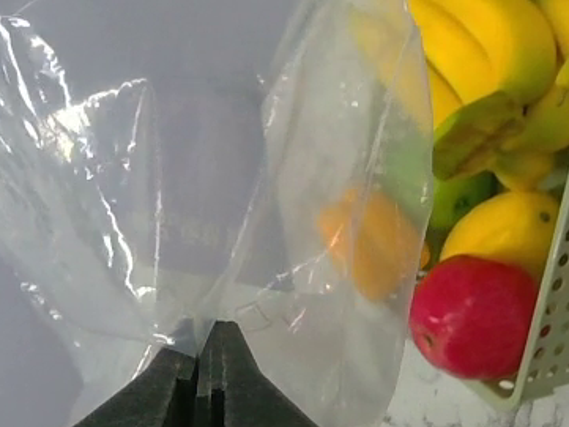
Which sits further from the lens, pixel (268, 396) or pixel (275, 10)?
I think pixel (275, 10).
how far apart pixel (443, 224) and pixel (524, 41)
roughly 14.4 cm
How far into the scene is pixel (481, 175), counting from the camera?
The camera is 45.9 cm from pixel (481, 175).
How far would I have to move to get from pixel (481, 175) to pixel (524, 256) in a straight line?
Roughly 8.5 cm.
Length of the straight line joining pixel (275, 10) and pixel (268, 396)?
It's about 13.4 cm.
